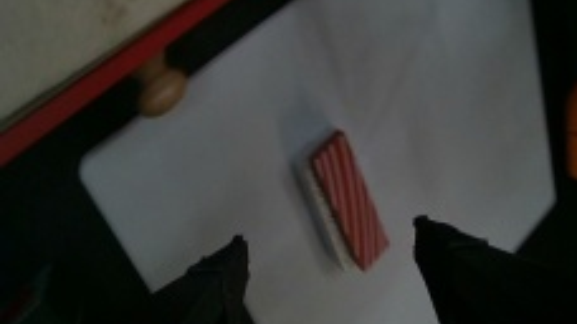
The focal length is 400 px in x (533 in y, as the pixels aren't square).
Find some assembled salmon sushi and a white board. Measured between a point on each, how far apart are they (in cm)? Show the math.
Assembled salmon sushi: at (347, 203), depth: about 27.5 cm
White board: at (469, 97), depth: about 34.8 cm
Difference across the image: about 13.2 cm
Depth difference = 34.8 - 27.5 = 7.3 cm
Straight-line distance = sqrt(difference across the image^2 + depth difference^2) = sqrt(13.2^2 + 7.3^2) = 15.1 cm
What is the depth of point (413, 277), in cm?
35.8
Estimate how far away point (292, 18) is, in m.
0.260
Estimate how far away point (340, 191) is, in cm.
27.1
